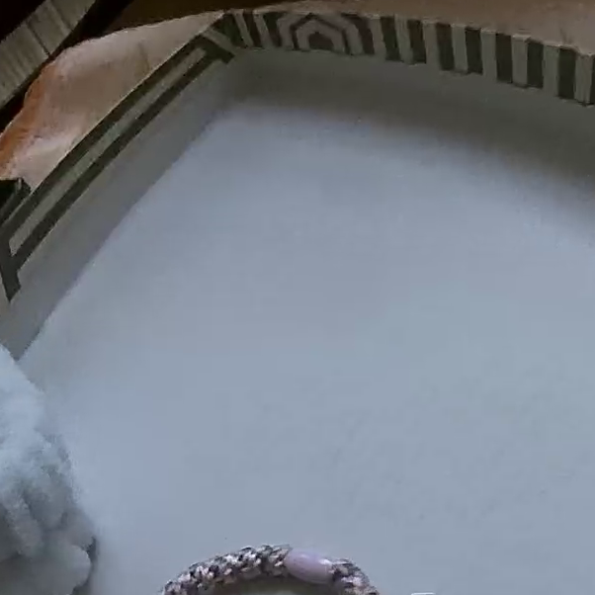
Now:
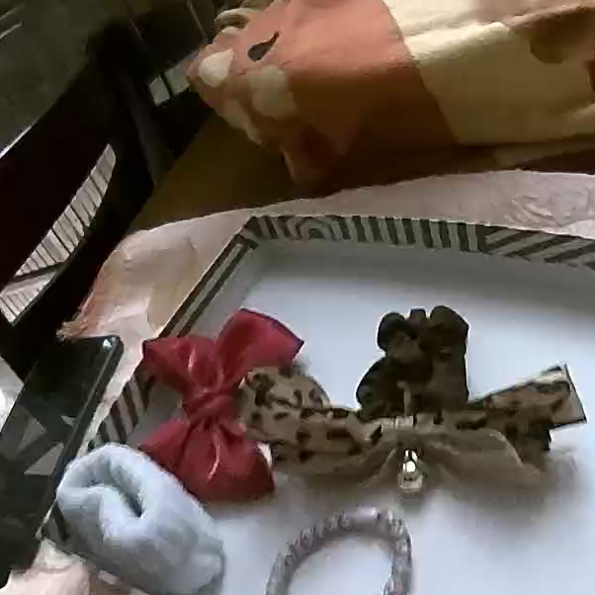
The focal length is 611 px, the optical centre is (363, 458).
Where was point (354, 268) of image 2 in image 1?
[378, 108]
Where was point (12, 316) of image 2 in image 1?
out of view
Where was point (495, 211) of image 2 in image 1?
out of view
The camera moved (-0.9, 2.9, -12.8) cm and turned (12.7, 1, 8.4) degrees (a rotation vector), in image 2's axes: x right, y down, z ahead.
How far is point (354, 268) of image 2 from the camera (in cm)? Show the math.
Same point in image 1: (378, 108)
Lens distortion: too large to triangulate
Depth by eye ≈ 33.4 cm
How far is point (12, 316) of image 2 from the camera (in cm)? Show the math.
Same point in image 1: out of view, so can't triangulate
Depth by eye ≈ 44.5 cm
